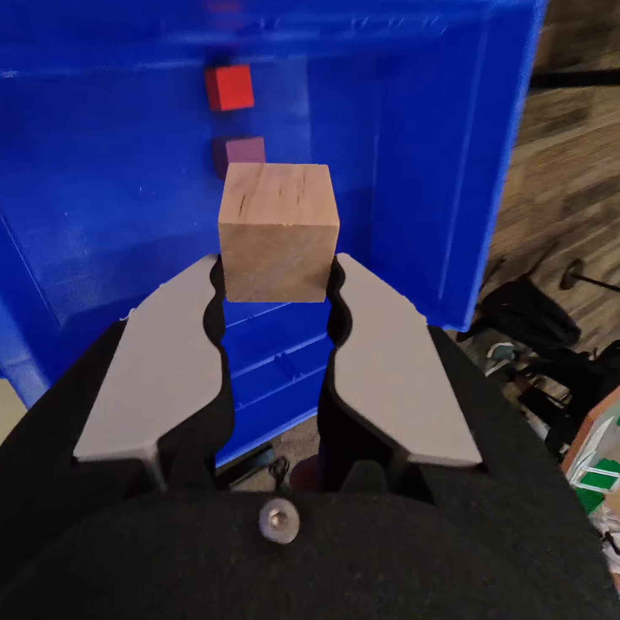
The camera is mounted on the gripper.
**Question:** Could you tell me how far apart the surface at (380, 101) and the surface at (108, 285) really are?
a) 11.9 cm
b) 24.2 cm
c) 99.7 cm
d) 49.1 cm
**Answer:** b) 24.2 cm

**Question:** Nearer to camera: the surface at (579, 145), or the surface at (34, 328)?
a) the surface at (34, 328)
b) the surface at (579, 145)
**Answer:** a) the surface at (34, 328)

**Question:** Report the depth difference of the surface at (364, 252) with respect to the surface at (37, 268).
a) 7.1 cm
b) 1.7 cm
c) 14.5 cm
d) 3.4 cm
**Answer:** c) 14.5 cm

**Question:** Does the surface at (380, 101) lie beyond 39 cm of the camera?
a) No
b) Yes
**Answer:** a) No

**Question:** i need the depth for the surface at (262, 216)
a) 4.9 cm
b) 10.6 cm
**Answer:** b) 10.6 cm

